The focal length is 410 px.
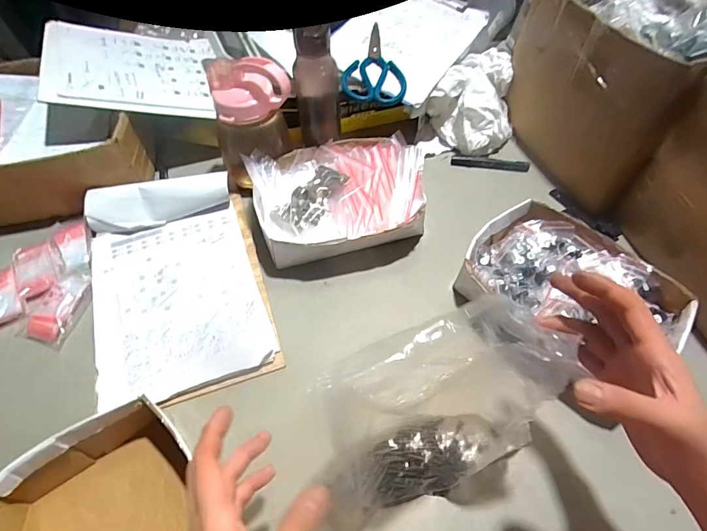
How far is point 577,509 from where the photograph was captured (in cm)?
42.3

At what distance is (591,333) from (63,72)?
744 mm

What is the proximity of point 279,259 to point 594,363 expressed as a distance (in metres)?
0.39

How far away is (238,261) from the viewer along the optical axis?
0.58 m

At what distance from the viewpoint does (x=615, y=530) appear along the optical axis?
1.360ft

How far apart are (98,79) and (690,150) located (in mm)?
811

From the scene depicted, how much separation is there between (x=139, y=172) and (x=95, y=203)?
80 millimetres

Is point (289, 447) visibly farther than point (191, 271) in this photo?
No

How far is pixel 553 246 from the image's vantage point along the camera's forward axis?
1.825ft

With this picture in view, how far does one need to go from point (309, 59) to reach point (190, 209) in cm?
28.0

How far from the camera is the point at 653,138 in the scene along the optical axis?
54.0 centimetres

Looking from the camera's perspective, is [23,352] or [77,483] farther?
[23,352]

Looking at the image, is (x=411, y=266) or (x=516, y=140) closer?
(x=411, y=266)

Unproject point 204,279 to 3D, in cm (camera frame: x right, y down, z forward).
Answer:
(-20.5, 1.9, 56.8)

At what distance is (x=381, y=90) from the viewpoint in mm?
662

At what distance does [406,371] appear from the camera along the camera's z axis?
412 mm

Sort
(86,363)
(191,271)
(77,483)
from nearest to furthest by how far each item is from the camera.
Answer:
(77,483), (86,363), (191,271)

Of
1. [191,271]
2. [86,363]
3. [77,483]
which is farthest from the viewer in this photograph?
[191,271]

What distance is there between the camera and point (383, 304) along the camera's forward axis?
1.855 feet

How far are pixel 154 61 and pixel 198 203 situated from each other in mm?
279

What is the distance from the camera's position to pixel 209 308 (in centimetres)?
54.4

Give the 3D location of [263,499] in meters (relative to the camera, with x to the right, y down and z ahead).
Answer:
(-0.094, 0.241, 0.426)

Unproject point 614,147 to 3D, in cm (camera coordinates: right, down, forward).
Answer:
(36.5, -16.5, 57.6)
